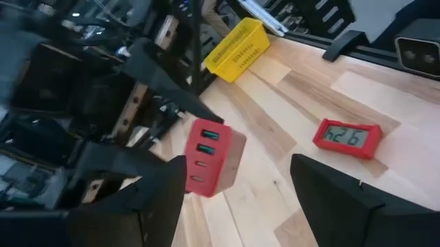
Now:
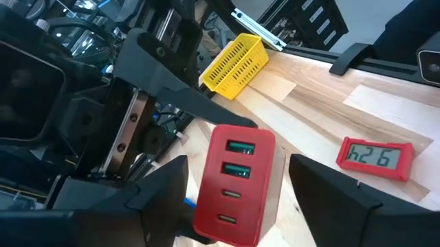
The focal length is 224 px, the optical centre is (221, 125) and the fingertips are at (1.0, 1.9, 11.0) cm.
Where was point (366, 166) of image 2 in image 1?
[338, 145]
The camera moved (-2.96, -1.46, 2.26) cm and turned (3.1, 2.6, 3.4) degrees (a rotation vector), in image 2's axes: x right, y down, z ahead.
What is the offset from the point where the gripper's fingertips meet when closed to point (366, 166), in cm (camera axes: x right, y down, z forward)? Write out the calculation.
In image 1: (338, 145)
Lens distortion: small
Without the rotation = (338, 145) rotated by (-3.1, -2.6, -3.4) degrees = (327, 150)
Parallax in x = 327 − 366 = -39 px
Pixels from centre = 327 − 221 = 106 px
Depth = (focal length × move right − pixels from centre × move ahead) / parallax = (224 × (-2.96) − 106 × 2.26) / (-39) = (-663.04 − 239.56) / (-39) = -902.6 / (-39) = 23.1 cm
Right of the camera ≈ 15.2 cm
Down from the camera ≈ 4.3 cm
From the fingertips = (right, down, depth) − fingertips = (15.2, 4.3, 23.1) − (1.0, 1.9, 11.0) = (14.2, 2.4, 12.1) cm
Would closing now pinch that exact spot? no
